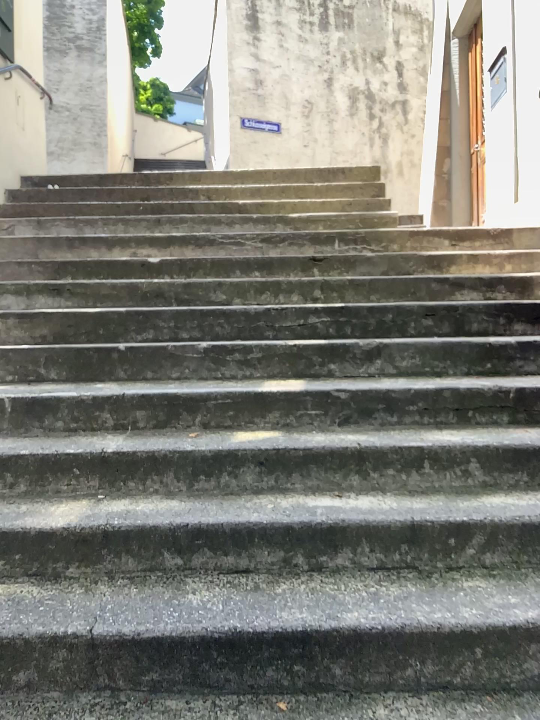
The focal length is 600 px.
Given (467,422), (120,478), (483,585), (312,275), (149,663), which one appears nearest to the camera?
(149,663)

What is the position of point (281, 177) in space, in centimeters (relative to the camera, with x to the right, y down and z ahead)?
(8, -145, 485)

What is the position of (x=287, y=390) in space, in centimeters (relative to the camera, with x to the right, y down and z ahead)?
(6, 14, 248)

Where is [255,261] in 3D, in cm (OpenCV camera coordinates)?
(-9, -56, 353)

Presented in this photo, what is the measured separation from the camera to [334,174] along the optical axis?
189 inches

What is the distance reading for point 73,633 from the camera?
1.45 meters

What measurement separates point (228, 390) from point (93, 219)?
89.7 inches

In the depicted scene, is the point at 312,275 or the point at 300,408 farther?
the point at 312,275

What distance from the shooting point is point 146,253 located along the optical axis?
3.65m

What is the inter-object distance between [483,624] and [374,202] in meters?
3.56

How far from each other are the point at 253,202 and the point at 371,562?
3.25m

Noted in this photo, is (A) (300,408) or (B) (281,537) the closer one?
(B) (281,537)

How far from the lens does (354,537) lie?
1.78 m

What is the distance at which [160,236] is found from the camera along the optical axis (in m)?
3.88

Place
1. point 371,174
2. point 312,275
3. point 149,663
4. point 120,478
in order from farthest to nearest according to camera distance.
point 371,174 > point 312,275 > point 120,478 > point 149,663

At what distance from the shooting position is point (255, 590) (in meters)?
1.61

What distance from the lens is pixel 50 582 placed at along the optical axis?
1.67 meters

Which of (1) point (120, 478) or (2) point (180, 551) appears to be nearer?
(2) point (180, 551)

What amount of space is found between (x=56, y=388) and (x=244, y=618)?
1406 mm

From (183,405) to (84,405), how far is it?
15.5 inches

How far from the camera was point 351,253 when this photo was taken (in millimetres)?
3602

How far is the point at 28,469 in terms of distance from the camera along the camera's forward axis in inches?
81.8

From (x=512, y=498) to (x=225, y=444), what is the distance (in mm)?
957
